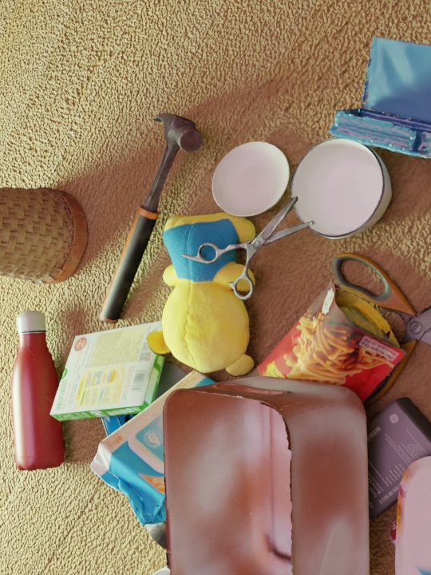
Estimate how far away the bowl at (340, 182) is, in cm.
85.6
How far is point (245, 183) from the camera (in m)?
0.926
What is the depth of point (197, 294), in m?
0.911
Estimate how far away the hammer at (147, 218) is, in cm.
102.2
